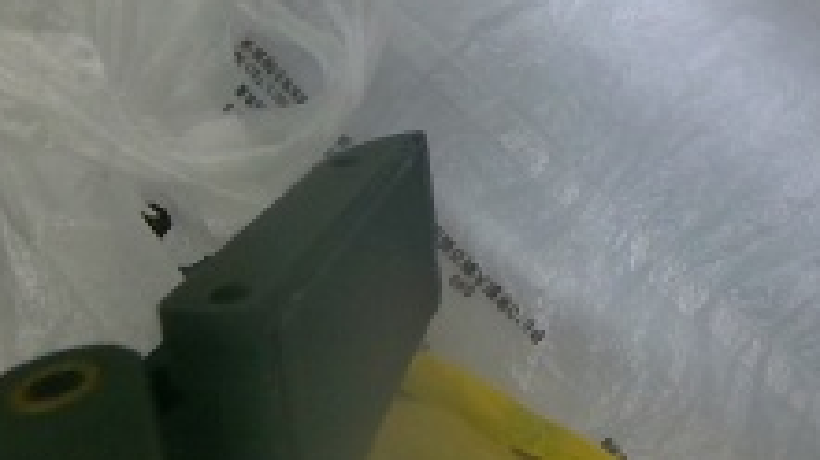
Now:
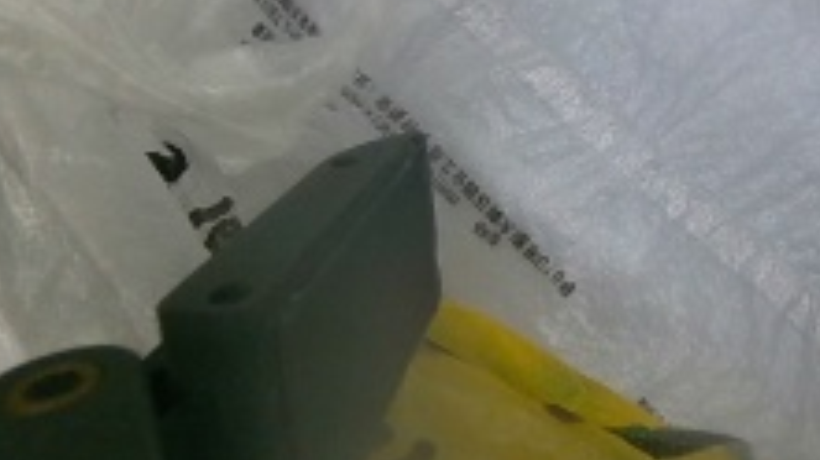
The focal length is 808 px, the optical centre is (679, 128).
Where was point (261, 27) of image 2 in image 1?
[245, 90]
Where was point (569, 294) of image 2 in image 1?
[539, 342]
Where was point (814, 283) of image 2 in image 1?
[764, 328]
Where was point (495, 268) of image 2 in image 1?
[469, 319]
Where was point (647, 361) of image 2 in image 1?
[611, 403]
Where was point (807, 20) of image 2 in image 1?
[756, 84]
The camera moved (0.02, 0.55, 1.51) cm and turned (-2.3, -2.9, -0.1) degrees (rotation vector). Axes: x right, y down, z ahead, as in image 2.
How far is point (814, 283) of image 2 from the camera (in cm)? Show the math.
Same point in image 1: (764, 328)
Lens distortion: small
Without the rotation = (764, 328) rotated by (2.3, 2.9, 0.1) degrees = (804, 295)
Disparity in y = 295 - 283 = 12 px
Pixels from centre = 295 - 128 = 167 px
Depth = (focal length · move down - pixels from centre · move ahead) / disparity = (808 · 0.55 - 167 · 1.51) / 12 = (444.4 - 252.17) / 12 = 192.23 / 12 = 16.0 cm
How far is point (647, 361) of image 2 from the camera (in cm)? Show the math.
Same point in image 1: (611, 403)
Lens distortion: small
Without the rotation = (611, 403) rotated by (2.3, 2.9, 0.1) degrees = (652, 366)
Disparity in x = 652 - 647 = 5 px, too small to triangulate
Estimated depth ≈ 15.4 cm
